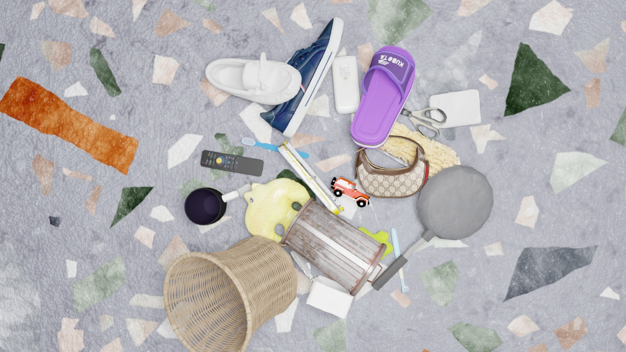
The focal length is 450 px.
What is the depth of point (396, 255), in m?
1.04
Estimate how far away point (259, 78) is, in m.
0.96
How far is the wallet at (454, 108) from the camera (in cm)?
104.7
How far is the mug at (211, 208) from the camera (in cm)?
103.2
